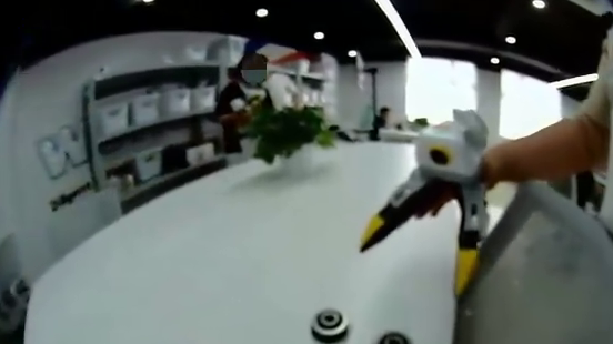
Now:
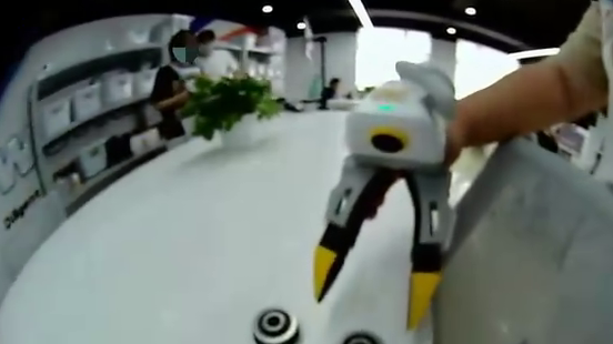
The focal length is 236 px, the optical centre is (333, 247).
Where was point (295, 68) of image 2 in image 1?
[348, 96]
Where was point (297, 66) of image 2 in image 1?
[349, 94]
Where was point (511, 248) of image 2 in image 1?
[527, 273]
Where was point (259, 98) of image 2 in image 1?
[317, 129]
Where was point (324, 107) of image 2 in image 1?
[376, 137]
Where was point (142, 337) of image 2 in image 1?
[207, 323]
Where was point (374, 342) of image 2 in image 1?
[405, 340]
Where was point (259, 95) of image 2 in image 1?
[317, 127]
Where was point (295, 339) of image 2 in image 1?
[345, 333]
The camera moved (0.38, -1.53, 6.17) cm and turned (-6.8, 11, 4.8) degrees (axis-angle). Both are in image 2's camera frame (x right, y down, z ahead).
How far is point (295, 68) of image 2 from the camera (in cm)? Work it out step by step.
Match in image 1: (348, 96)
Lens distortion: too large to triangulate
Depth by eye ≈ 362.6 cm
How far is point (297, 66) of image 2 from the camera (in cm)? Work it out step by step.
Match in image 1: (349, 94)
Lens distortion: too large to triangulate
Depth by eye ≈ 359.9 cm
